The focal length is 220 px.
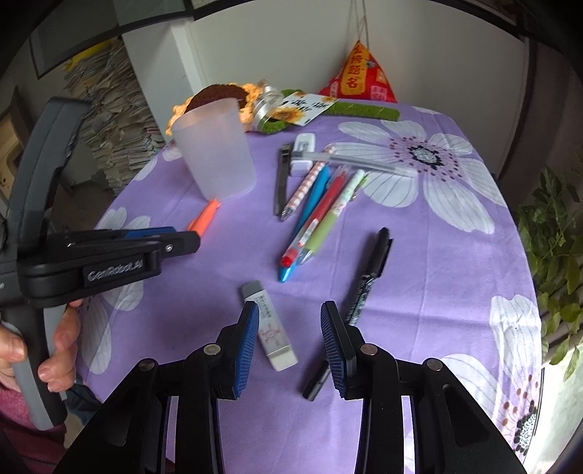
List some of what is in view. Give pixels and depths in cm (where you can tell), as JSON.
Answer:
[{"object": "small bottle", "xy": [268, 106], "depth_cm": 28.5}, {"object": "white eraser", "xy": [273, 328], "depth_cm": 13.8}, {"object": "plant", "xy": [558, 255]}, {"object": "black marker", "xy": [359, 292], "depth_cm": 14.4}, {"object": "green mat", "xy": [364, 109], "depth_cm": 30.5}]

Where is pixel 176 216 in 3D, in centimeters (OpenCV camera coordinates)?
(-13.1, -3.7, 23.5)

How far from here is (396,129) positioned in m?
0.286

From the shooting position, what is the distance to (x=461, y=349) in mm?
111

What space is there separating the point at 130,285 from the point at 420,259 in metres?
0.271

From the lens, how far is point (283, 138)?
0.300m

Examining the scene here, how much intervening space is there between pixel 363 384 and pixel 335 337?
2.5 centimetres

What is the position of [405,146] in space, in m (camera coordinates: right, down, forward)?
(0.158, -0.140, 0.255)

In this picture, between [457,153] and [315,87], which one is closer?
[457,153]

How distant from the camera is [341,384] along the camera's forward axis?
68 millimetres

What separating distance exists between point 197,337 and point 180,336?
16 mm

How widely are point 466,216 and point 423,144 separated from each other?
0.458 ft

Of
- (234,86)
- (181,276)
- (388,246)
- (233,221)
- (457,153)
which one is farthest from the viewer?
(234,86)

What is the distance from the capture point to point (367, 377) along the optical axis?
0.212ft

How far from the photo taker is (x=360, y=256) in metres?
0.169

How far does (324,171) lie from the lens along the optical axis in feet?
0.751

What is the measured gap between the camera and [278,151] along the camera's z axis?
28.0 centimetres

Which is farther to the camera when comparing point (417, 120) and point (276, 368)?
point (417, 120)
